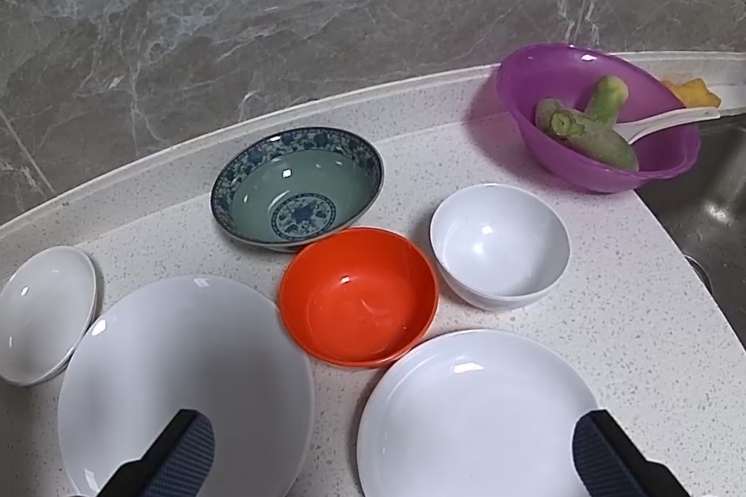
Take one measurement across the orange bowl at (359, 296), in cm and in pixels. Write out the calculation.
Physical span ~ 10.0 cm
Edges: (332, 235), (386, 362)
Apparent span = sqrt((386 - 332)**2 + (362 - 235)**2) = 138 px
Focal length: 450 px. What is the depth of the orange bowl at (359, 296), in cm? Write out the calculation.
Distance = focal length * physical span / apparent span = 450 * 10.0 / 138 = 32.6 cm
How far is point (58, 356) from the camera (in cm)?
32.0
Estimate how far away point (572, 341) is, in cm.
32.1
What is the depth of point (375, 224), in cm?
38.9
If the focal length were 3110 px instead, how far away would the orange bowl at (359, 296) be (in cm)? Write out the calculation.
Distance = focal length * physical span / apparent span = 3110 * 10.0 / 138 = 225.4 cm
